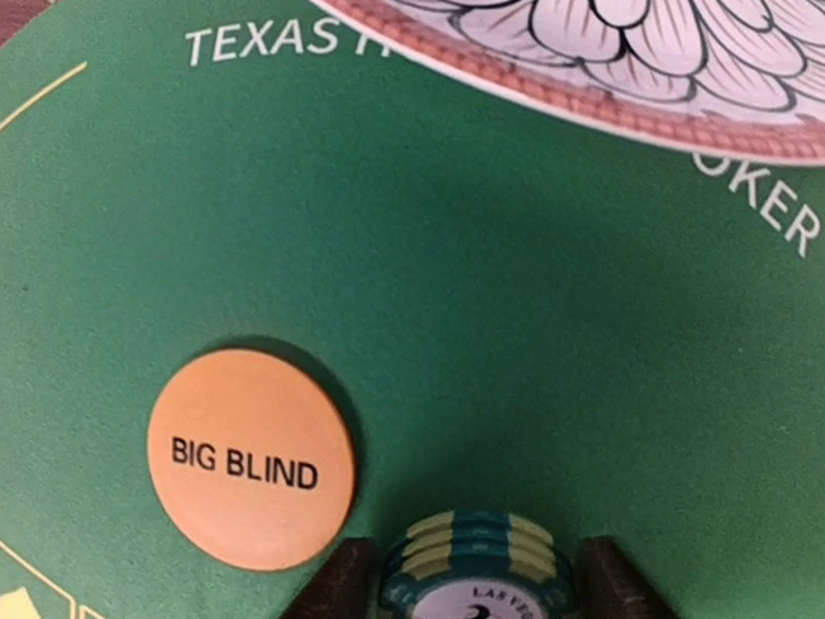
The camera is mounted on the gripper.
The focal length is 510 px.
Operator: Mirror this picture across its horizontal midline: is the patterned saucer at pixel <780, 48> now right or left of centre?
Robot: right
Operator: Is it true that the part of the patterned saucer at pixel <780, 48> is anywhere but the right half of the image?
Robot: no
